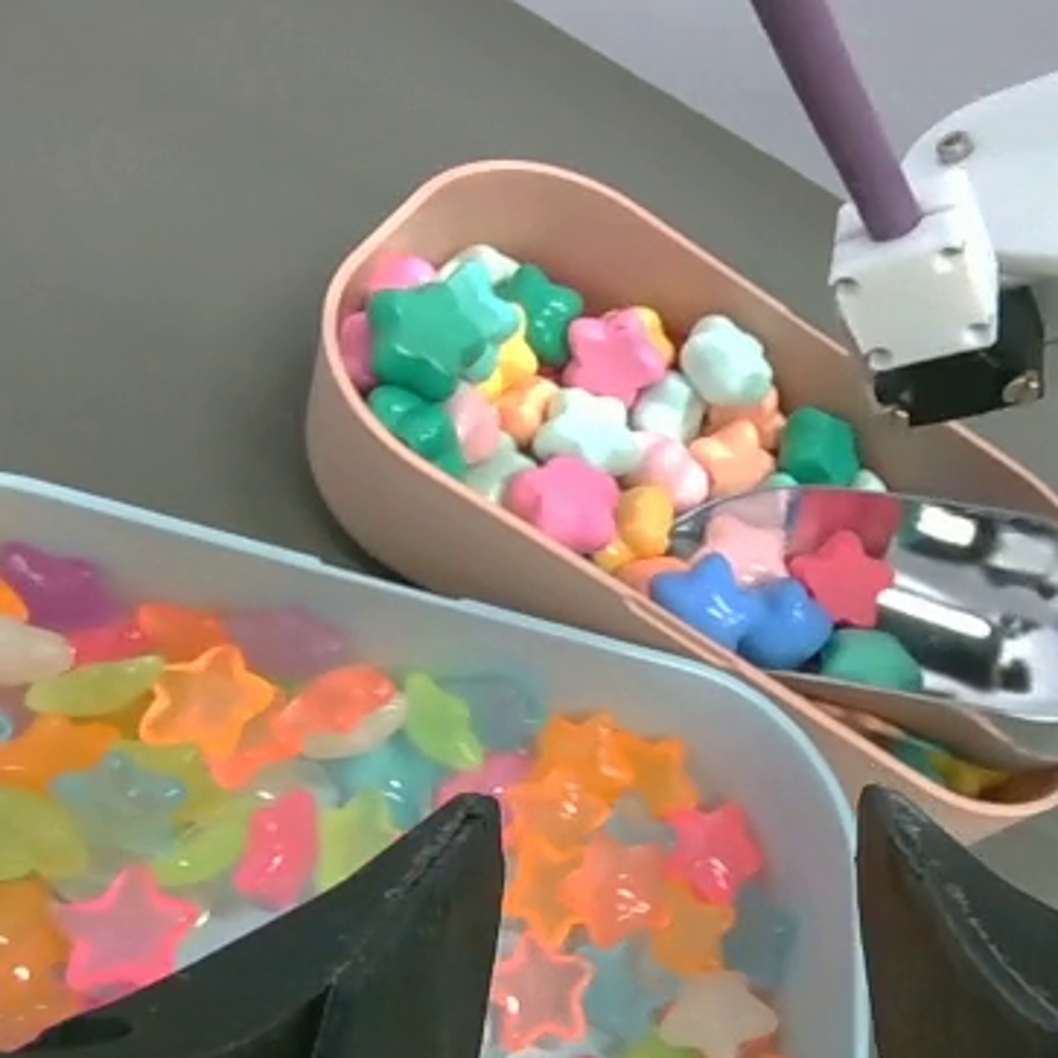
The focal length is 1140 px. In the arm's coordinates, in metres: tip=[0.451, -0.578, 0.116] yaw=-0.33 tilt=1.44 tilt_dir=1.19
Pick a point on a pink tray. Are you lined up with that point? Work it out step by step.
Pink tray: pixel (558, 220)
Where the gripper would land if lowered straight down: (522, 981)
Error right in the picture ≈ -0.013 m (measured in the arm's xy plane; from this camera angle, the point appears right of the landing spot)
Error up in the picture ≈ 0.173 m
Picture right, in the arm's axes = (cos(yaw), sin(yaw)) = (cos(-0.33), sin(-0.33)) = (0.946, -0.324)
Picture up, in the arm's axes = (-sin(yaw), cos(yaw)) = (0.324, 0.946)
Move = error right · picture right + error up · picture up = -0.013 · (0.946, -0.324) + 0.173 · (0.324, 0.946) = (0.044, 0.168) m
Goal = tip + move = (0.451, -0.578) + (0.044, 0.168) = (0.495, -0.410) m
Distance to move = √(0.044² + 0.168²) = 0.174 m
Lined up (within 0.02 m)? 0.174 ≥ 0.02, so no
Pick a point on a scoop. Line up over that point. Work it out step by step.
Scoop: pixel (1024, 648)
Where the gripper would land if lowered straight down: (522, 981)
Error right in the picture ≈ 0.096 m
Error up in the picture ≈ 0.073 m
Picture right, in the arm's axes = (cos(yaw), sin(yaw)) = (cos(-0.33), sin(-0.33)) = (0.946, -0.324)
Picture up, in the arm's axes = (-sin(yaw), cos(yaw)) = (0.324, 0.946)
Move = error right · picture right + error up · picture up = 0.096 · (0.946, -0.324) + 0.073 · (0.324, 0.946) = (0.114, 0.038) m
Goal = tip + move = (0.451, -0.578) + (0.114, 0.038) = (0.565, -0.540) m
Distance to move = √(0.114² + 0.038²) = 0.120 m
Lined up before moving (within 0.02 m)? 0.120 ≥ 0.02, so no
